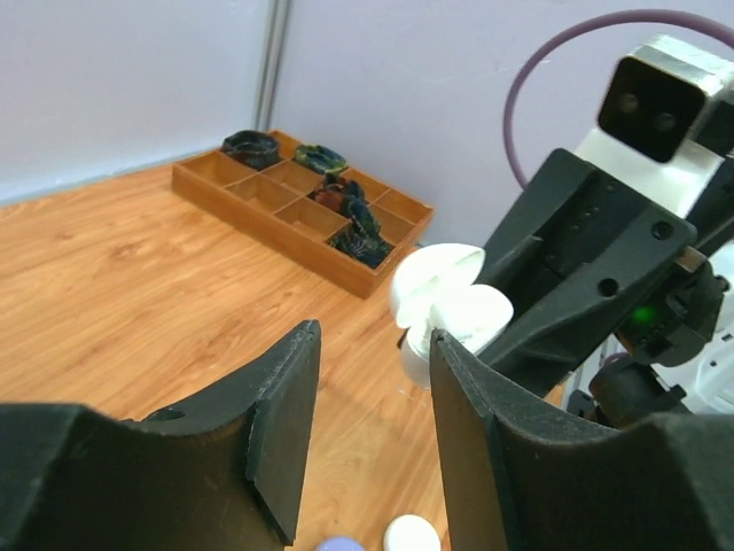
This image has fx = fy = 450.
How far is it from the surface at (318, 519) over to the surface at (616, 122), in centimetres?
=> 36.8 centimeters
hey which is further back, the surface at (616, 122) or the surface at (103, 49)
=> the surface at (103, 49)
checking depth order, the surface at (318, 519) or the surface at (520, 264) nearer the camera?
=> the surface at (520, 264)
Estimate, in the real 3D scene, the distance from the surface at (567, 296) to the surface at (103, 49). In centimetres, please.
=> 68.0 centimeters
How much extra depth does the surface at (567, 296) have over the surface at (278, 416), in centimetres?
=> 9.1 centimeters
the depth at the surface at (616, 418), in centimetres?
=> 44.1 centimeters
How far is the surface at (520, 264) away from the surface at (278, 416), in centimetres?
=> 15.4 centimeters
